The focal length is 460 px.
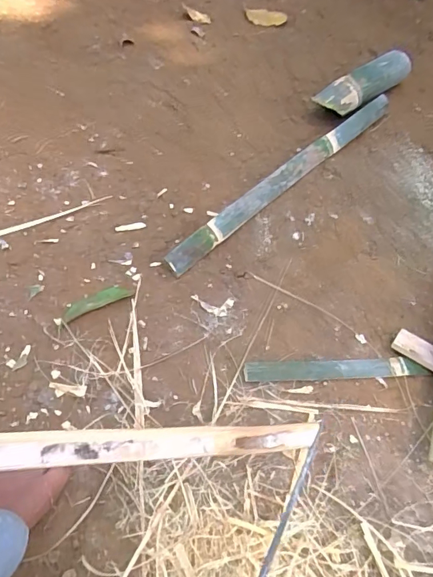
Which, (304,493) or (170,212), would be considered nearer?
(304,493)

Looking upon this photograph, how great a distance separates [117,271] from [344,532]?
50.3 centimetres

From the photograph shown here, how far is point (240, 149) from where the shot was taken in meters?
0.970

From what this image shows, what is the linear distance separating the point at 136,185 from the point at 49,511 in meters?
0.598

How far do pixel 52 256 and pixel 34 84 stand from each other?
623 mm

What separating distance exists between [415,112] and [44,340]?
94.4 centimetres

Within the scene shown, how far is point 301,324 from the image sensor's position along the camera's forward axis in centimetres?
71.1

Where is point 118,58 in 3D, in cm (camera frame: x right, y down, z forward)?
(-26.6, -62.5, 123.9)

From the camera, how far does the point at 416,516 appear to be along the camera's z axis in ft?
1.785

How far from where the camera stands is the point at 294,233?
2.709 ft

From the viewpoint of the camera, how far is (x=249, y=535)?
0.514 meters

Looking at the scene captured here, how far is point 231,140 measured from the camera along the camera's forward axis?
988 mm

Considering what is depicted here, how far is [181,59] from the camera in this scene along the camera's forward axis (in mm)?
1213

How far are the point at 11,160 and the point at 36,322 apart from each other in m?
0.452

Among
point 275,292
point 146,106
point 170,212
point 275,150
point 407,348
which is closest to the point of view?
point 407,348

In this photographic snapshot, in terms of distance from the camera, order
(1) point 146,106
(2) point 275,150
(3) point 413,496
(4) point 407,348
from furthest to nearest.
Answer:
(1) point 146,106 > (2) point 275,150 > (4) point 407,348 > (3) point 413,496

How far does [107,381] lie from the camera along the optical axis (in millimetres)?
642

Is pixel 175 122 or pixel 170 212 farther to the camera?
pixel 175 122

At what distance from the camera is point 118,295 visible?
2.388ft

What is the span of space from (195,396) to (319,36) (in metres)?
1.130

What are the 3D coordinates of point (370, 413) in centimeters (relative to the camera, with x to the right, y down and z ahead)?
(20.9, 17.0, 61.9)

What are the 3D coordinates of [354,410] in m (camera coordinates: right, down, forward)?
(0.188, 0.167, 0.622)

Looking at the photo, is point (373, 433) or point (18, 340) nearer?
point (373, 433)
